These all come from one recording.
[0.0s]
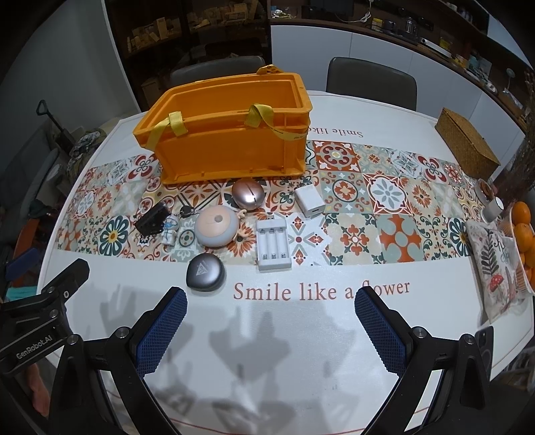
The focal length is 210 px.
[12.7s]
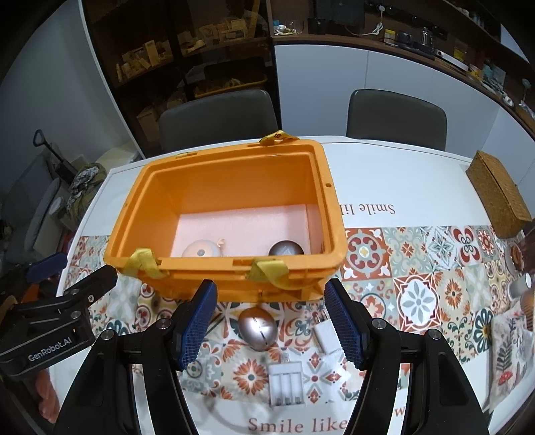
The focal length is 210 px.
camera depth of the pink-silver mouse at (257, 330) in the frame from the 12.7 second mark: 25.7 cm
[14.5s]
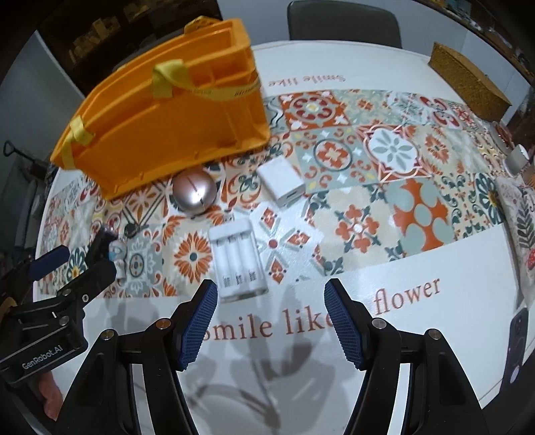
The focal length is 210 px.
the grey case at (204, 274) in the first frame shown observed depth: 26.8 cm
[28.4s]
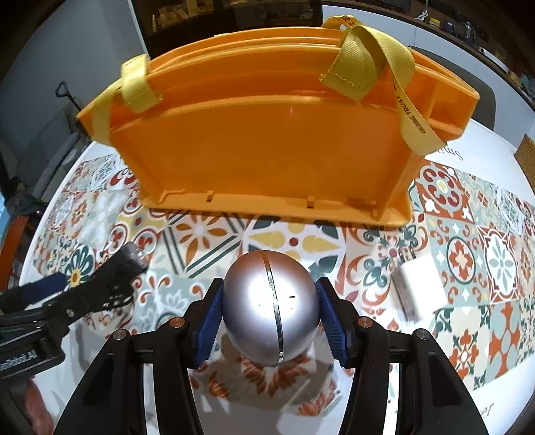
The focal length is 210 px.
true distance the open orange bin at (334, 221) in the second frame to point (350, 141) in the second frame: 40.8 cm
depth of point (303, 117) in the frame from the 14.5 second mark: 27.0 cm
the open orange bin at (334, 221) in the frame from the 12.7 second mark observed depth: 20.1 cm
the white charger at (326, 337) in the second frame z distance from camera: 24.8 cm
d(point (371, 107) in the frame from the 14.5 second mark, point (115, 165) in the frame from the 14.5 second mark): 40.0 cm
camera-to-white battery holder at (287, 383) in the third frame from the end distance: 23.0 cm
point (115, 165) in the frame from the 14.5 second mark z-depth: 21.9 cm
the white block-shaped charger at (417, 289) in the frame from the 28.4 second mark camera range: 12.2 cm
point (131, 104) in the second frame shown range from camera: 81.1 cm
